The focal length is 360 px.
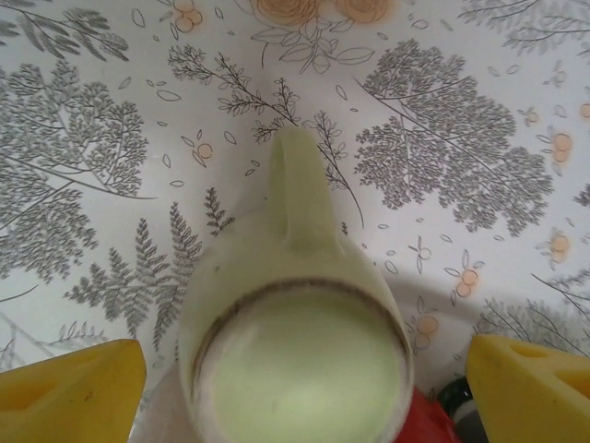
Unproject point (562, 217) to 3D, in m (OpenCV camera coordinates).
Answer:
(0.158, -0.003, 0.213)

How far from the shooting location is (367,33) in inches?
7.42

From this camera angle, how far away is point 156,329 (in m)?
0.19

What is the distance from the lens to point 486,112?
0.659 feet

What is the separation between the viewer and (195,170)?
18.2 centimetres

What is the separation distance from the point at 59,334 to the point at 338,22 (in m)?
0.21

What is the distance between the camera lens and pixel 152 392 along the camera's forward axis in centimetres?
18.8

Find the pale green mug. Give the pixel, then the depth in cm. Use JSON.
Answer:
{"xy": [300, 370], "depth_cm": 9.0}

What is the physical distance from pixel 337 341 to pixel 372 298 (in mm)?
14

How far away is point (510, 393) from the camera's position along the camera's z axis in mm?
75

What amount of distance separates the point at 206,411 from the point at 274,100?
0.480 feet

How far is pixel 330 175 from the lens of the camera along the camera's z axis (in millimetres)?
192

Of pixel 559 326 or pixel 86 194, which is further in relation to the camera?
pixel 559 326

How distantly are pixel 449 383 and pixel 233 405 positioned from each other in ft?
0.55

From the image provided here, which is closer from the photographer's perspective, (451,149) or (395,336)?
(395,336)

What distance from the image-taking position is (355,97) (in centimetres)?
19.0

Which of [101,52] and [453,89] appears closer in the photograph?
[101,52]

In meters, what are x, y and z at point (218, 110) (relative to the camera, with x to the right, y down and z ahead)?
(-0.040, -0.057, 0.181)
